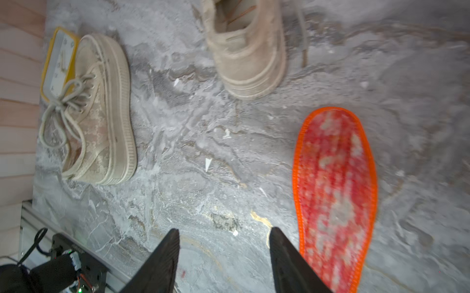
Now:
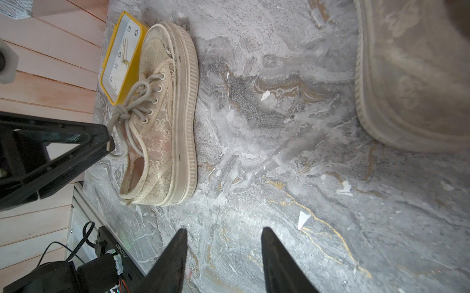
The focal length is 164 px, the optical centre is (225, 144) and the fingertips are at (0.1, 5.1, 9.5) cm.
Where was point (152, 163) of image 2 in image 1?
[89, 143]
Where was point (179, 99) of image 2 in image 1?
[111, 92]
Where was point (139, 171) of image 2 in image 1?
[79, 153]
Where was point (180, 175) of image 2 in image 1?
[118, 153]
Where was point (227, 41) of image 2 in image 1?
[147, 45]
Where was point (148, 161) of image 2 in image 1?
[85, 142]
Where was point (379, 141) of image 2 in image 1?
[238, 98]
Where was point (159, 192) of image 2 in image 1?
[99, 168]
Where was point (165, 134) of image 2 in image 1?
[100, 121]
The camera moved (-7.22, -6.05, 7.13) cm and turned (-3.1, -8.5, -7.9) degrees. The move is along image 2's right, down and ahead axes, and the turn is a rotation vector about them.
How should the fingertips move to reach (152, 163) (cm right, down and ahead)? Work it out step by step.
In image 1: (89, 143)
Lens distortion: small
With the camera's turn undone = (89, 143) rotated by (3.1, 8.5, 7.9) degrees = (127, 119)
Parallax in y = 119 - 163 = -44 px
Pixels from centre = 119 - 144 = -25 px
Depth = (focal length · move down - pixels from centre · move ahead) / parallax = (164 · (-6.05) - (-25) · 7.13) / (-44) = (-992.2 - (-178.25)) / (-44) = -813.95 / (-44) = 18.5 cm
Right of the camera = (x - centre x) · depth / focal length = (152 - 225) · 18.5 / 164 = -8.2 cm
Down from the camera = (y - centre y) · depth / focal length = (163 - 144) · 18.5 / 164 = 2.1 cm
Offset = (right, down, depth) - fingertips = (-8.2, 2.1, 18.5) - (0.1, 5.1, 9.5) = (-8.3, -3.0, 9.0) cm
Is that point where the fingertips would close? no
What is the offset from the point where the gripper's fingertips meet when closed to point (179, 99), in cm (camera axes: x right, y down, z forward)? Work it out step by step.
In image 1: (111, 92)
Lens distortion: small
With the camera's turn undone = (111, 92) rotated by (3.1, 8.5, 7.9) degrees = (150, 74)
Parallax in x = 150 - 179 = -29 px
Pixels from centre = 150 - 225 = -75 px
Depth = (focal length · move right - pixels from centre · move ahead) / parallax = (164 · (-7.22) - (-75) · 7.13) / (-29) = (-1184.08 - (-534.75)) / (-29) = -649.33 / (-29) = 22.4 cm
Right of the camera ≈ -6.3 cm
Down from the camera ≈ -5.8 cm
Offset = (right, down, depth) - fingertips = (-6.3, -5.8, 22.4) - (0.1, 5.1, 9.5) = (-6.4, -10.9, 12.9) cm
Is that point where the fingertips would close? no
